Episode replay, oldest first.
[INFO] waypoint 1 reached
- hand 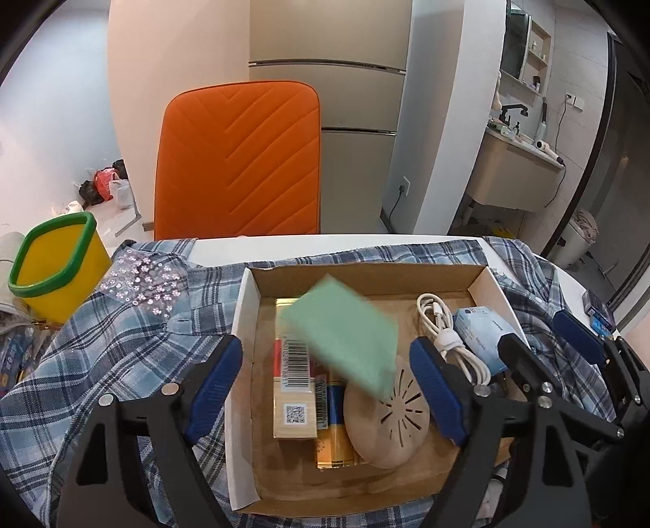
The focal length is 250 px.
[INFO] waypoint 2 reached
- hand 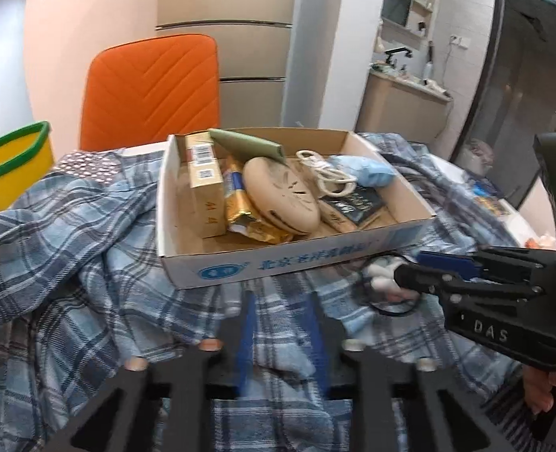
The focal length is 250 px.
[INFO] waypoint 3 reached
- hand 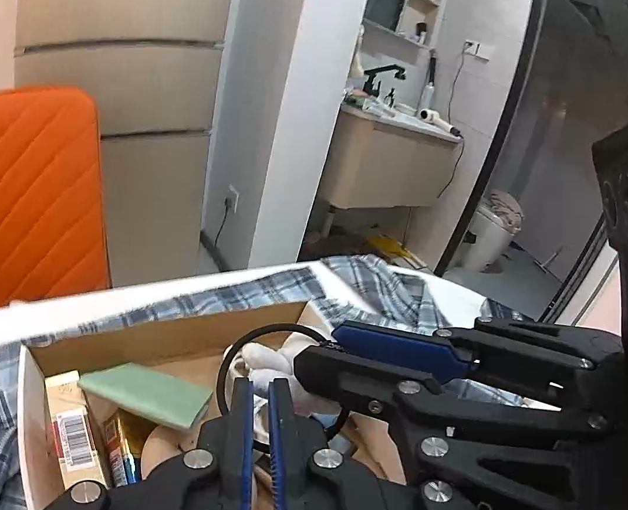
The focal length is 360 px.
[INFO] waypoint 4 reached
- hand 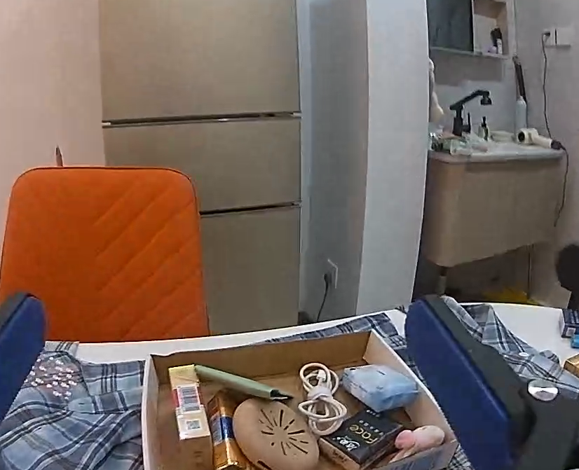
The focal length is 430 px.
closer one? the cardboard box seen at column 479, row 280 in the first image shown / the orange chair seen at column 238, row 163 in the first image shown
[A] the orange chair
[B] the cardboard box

B

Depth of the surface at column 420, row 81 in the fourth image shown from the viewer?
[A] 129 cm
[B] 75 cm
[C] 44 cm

A

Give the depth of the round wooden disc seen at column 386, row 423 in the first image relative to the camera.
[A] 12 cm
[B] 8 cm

A

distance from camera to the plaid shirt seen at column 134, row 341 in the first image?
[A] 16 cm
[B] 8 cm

A

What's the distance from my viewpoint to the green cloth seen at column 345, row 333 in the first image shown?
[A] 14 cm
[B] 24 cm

A

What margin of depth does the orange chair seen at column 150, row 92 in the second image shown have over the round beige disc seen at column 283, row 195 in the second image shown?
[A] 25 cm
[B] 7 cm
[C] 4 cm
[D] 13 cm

A

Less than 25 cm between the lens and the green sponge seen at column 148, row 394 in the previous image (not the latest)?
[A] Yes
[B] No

A

